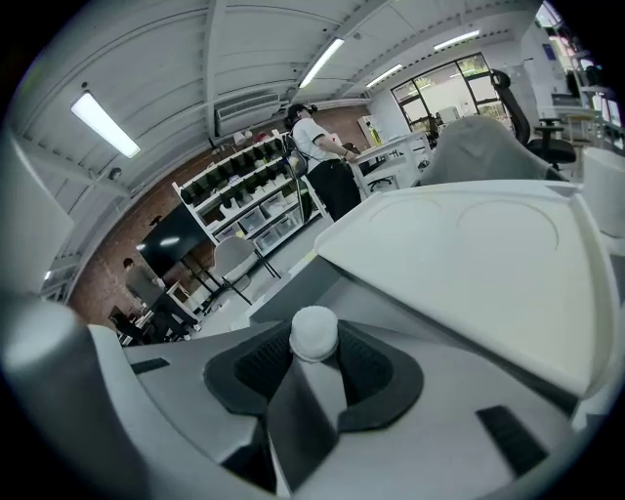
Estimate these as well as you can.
From the viewpoint of this photo, the spot at pixel (x=229, y=234) is 224 centimetres away.
Ranking the spot at pixel (x=322, y=173) and the spot at pixel (x=210, y=306) by depth, the farther comes out as the spot at pixel (x=210, y=306).
The spot at pixel (x=263, y=157) lies at roughly 241 centimetres from the camera.
In this image, the depth of the spot at pixel (x=240, y=264) is roughly 144 centimetres.
The depth of the spot at pixel (x=196, y=327) is 196 centimetres.
The camera sees the spot at pixel (x=260, y=285) at a depth of 210 centimetres.
